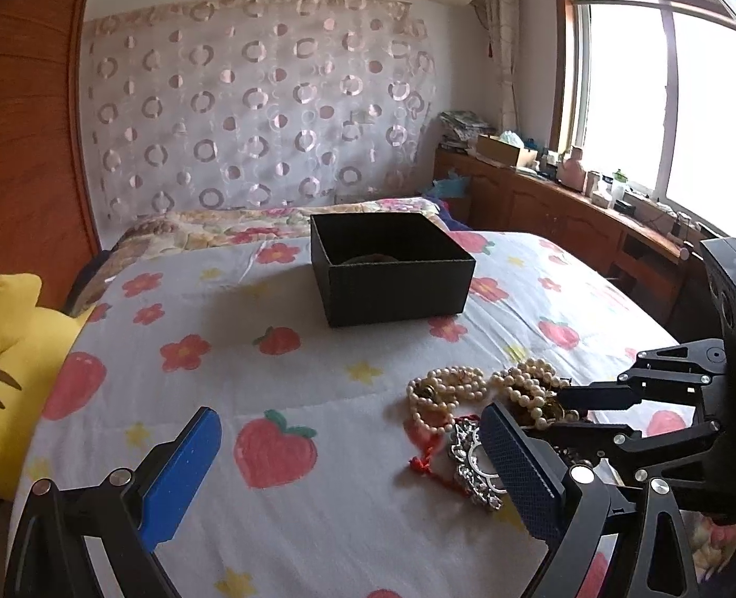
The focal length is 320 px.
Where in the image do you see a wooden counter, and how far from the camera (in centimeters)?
[563,212], 132.3 centimeters

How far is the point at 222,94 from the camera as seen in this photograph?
151.6 centimetres

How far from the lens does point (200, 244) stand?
1.001 m

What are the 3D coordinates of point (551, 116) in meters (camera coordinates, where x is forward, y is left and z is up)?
(1.594, -1.187, 1.184)

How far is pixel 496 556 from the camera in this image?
0.116 metres

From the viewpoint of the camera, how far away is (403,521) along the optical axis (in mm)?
135

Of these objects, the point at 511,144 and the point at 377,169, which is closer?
the point at 511,144

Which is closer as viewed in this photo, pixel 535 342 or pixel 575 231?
pixel 535 342

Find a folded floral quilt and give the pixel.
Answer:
(226, 222)

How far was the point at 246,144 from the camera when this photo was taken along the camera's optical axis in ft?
5.727

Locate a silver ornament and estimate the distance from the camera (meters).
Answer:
[476, 464], 0.161 meters

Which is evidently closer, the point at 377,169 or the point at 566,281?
the point at 566,281

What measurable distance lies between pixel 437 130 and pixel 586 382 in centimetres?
230.6

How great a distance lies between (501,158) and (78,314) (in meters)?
2.072

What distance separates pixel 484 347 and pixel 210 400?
21.6cm

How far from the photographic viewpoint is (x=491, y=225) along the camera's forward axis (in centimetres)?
182.5

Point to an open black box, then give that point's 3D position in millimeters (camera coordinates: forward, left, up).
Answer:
[394,285], at (257, -21, 10)

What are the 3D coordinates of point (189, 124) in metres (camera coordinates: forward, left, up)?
(1.534, 1.056, 1.076)

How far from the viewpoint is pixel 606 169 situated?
1438 mm

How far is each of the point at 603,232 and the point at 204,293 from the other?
148.9 cm

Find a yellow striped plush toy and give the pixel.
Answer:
(10,375)

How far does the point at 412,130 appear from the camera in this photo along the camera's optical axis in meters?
2.037
